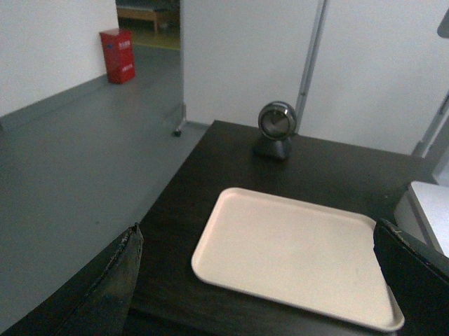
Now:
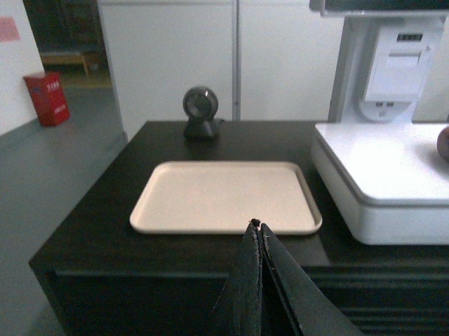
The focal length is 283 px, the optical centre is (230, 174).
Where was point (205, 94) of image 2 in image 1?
[285, 112]
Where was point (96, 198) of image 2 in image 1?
[159, 218]
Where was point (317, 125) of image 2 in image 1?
[413, 184]
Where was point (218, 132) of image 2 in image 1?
[289, 153]
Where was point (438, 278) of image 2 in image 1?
out of view
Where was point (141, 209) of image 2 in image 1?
[203, 246]
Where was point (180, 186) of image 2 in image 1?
[245, 222]
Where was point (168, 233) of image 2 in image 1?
[228, 286]
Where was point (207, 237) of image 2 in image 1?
[269, 303]
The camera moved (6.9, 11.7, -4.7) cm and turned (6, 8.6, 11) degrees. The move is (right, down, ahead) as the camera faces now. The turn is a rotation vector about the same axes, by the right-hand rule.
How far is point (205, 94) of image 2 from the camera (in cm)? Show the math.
Match in image 1: (285, 112)
Lens distortion: small
With the camera's turn undone = (285, 112) rotated by (-6, -8.6, -11) degrees = (232, 138)
Shift in y = 138 - 94 = 44 px
Pixels from centre = 138 - 174 = -36 px
Depth = (focal length × move down - pixels from centre × move ahead) / shift = (283 × 11.7 - (-36) × (-4.7)) / 44 = (3311.1 - 169.2) / 44 = 3141.9 / 44 = 71.4 cm
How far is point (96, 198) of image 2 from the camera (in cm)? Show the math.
Match in image 1: (159, 218)
Lens distortion: small
With the camera's turn undone = (159, 218) rotated by (-6, -8.6, -11) degrees = (123, 270)
Shift in y = 270 - 198 = 72 px
Pixels from centre = 270 - 174 = 96 px
Depth = (focal length × move down - pixels from centre × move ahead) / shift = (283 × 11.7 - 96 × (-4.7)) / 72 = (3311.1 - (-451.2)) / 72 = 3762.3 / 72 = 52.3 cm
